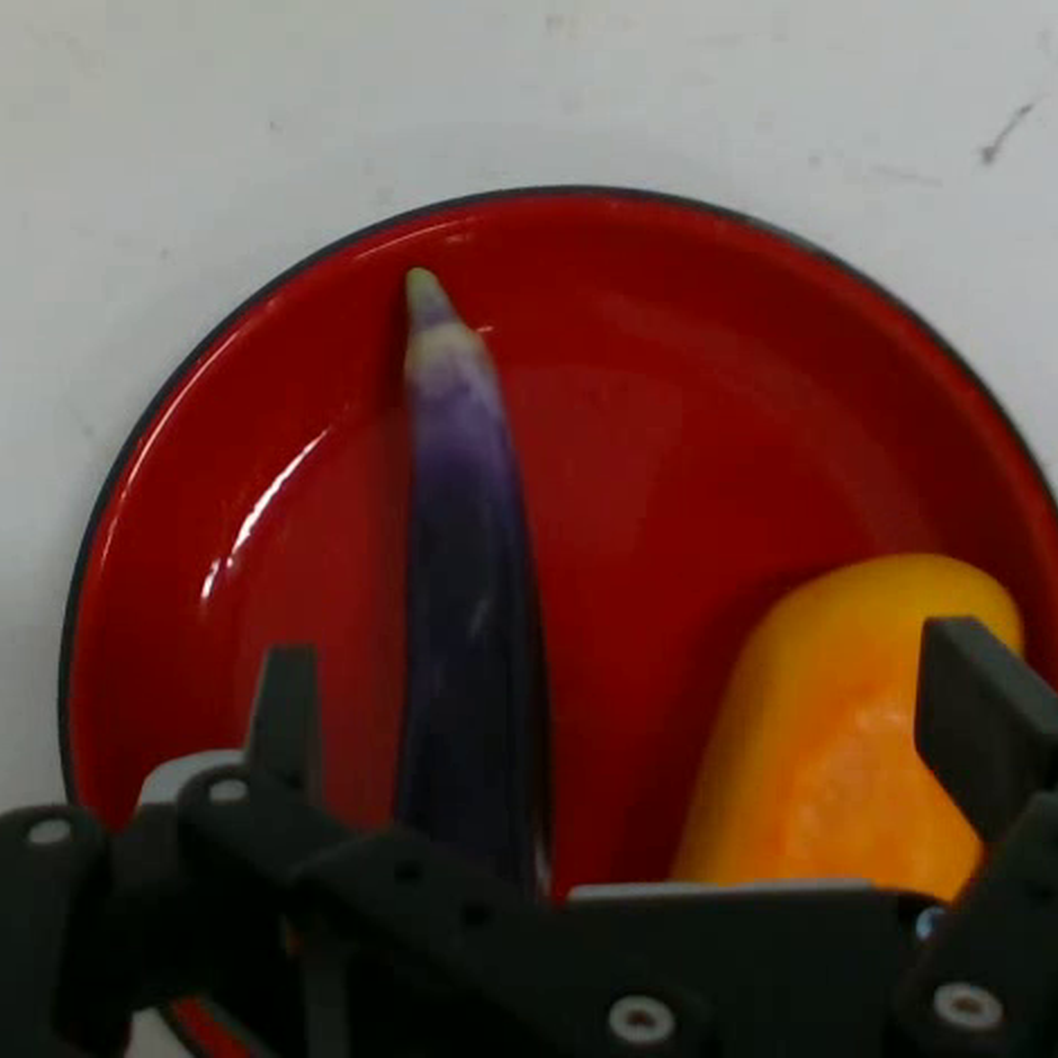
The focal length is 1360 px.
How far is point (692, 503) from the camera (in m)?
0.34
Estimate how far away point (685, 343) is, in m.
0.34
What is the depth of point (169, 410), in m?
0.32
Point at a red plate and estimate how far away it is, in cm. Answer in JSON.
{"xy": [741, 422], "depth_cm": 34.0}
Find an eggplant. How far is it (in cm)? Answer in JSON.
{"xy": [471, 788], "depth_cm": 30.7}
